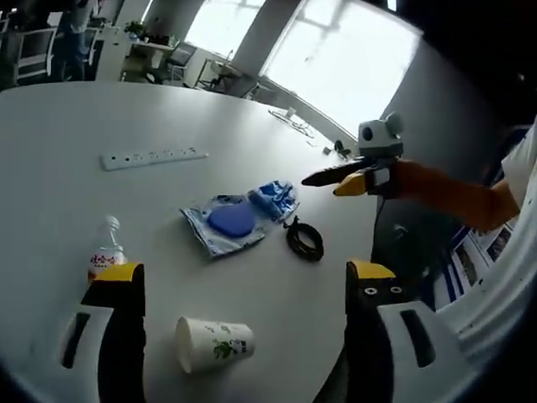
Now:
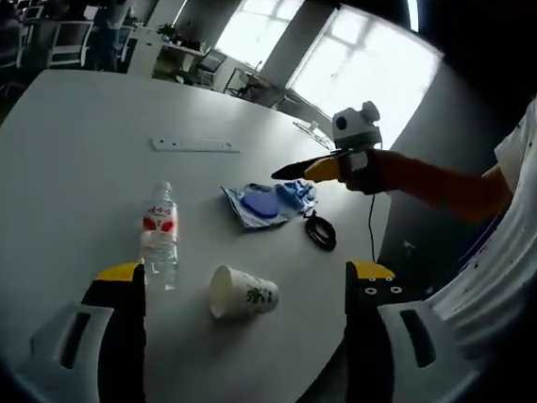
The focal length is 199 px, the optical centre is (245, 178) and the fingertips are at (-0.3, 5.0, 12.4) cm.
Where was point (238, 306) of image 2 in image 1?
[206, 363]
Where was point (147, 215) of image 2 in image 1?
[90, 267]
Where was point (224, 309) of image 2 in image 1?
[191, 367]
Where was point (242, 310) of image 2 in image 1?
[212, 365]
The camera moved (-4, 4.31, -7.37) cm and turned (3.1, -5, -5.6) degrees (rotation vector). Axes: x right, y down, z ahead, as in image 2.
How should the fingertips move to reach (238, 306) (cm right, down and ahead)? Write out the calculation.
In image 1: (206, 363)
Lens distortion: too large to triangulate
Estimated depth: about 20.5 cm
Right of the camera: about -0.9 cm
Down from the camera: about 15.5 cm
From the fingertips = (right, down, depth) - fingertips = (-0.9, 15.5, 20.5) - (-0.3, 5.0, 12.4) = (-0.6, 10.5, 8.1) cm
Between the fingers? no
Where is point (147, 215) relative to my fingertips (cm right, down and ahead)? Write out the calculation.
In image 1: (90, 267)
Lens distortion: too large to triangulate
Estimated depth: about 24.2 cm
Right of the camera: about -13.2 cm
Down from the camera: about 5.1 cm
From the fingertips = (right, down, depth) - fingertips = (-13.2, 5.1, 24.2) - (-0.3, 5.0, 12.4) = (-12.9, 0.1, 11.8) cm
Between the fingers? no
